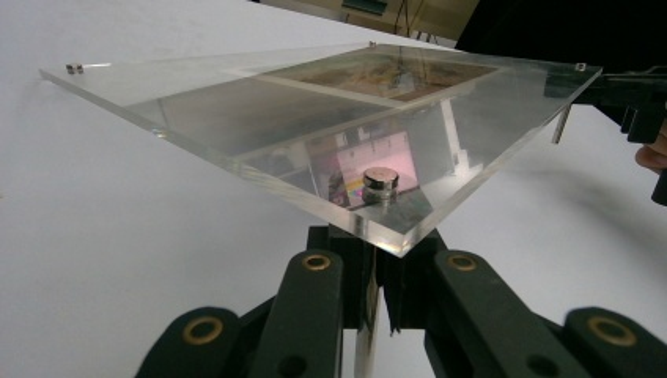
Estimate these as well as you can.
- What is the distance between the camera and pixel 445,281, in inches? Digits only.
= 2.7
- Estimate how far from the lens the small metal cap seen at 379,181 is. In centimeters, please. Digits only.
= 8.2
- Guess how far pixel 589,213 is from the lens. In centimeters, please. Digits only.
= 31.2
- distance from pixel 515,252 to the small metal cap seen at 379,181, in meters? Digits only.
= 0.197
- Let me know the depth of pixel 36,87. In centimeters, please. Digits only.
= 19.9
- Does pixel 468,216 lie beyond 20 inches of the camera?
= no
